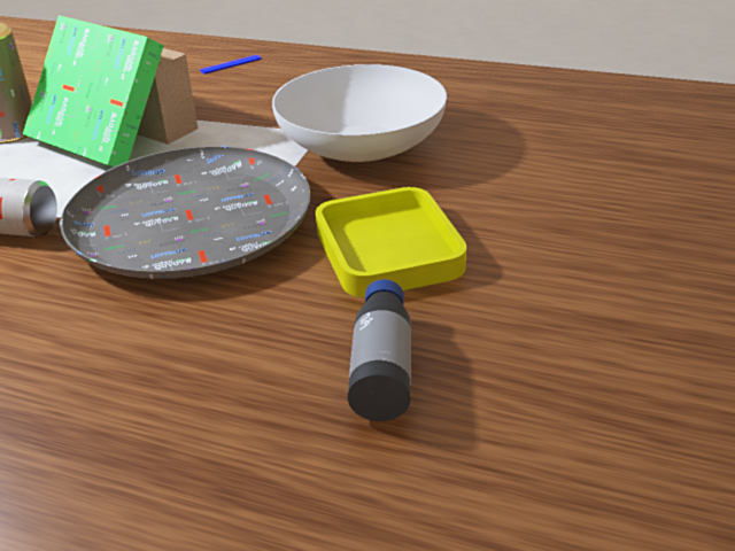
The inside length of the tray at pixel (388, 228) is 0.118 meters.
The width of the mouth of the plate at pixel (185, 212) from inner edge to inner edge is 0.227 meters.
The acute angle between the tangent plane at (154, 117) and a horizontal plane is 90°.
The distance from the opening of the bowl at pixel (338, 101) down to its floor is 0.053 meters.
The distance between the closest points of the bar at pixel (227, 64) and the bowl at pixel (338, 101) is 0.222 meters.
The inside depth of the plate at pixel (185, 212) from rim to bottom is 0.019 meters.
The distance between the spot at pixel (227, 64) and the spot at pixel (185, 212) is 0.396 meters.
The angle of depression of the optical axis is 35°.
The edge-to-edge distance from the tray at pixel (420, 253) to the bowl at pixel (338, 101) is 0.055 meters.
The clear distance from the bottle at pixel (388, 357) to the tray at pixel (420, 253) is 0.026 meters.
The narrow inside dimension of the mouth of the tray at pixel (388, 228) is 0.099 meters.
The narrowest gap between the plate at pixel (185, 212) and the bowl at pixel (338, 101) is 0.024 meters.
